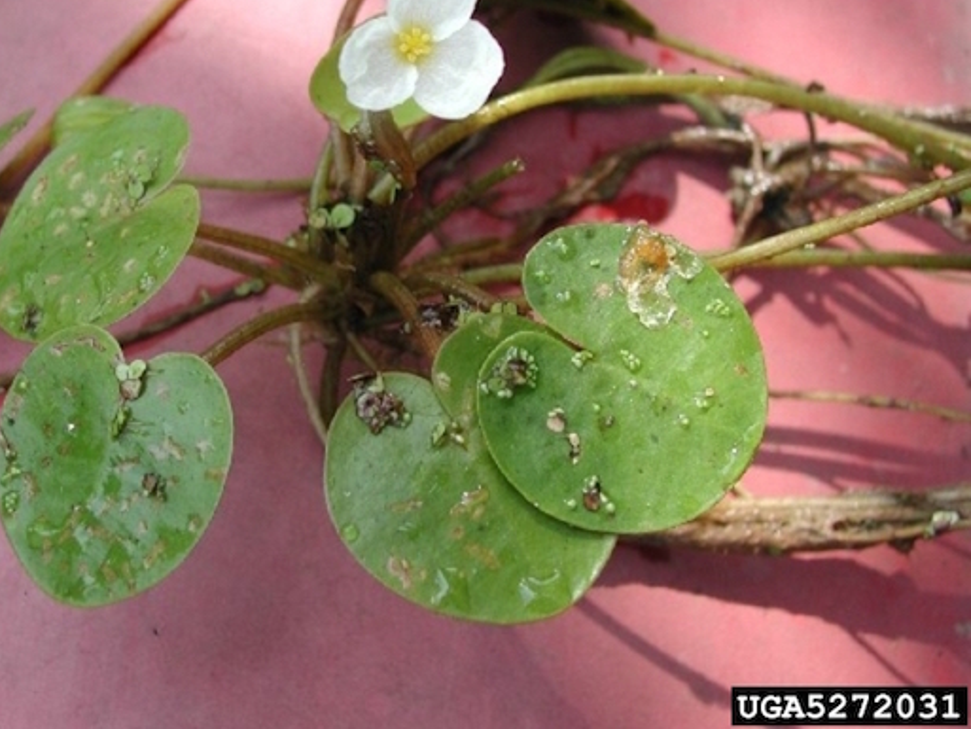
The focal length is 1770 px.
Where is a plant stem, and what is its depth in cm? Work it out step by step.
Pixel: (271, 250)
Endpoints: (197, 226), (339, 277)
Size in the image = sqrt((339 - 197)^2 + (277 - 226)^2) = 151 px
Physical size ≈ 2.3 cm
Distance from the camera = focal length * physical size / size in the image = 1770 * 2.3 / 151 = 27.0 cm
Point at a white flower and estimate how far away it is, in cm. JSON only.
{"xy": [424, 44], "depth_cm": 24.2}
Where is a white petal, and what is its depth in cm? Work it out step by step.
Pixel: (460, 72)
Endpoints: (430, 112), (491, 33)
Size in the image = sqrt((491 - 430)^2 + (112 - 33)^2) = 100 px
Physical size ≈ 1.4 cm
Distance from the camera = focal length * physical size / size in the image = 1770 * 1.4 / 100 = 24.8 cm
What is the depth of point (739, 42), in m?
0.343
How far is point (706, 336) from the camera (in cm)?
24.4
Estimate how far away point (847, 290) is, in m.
0.317
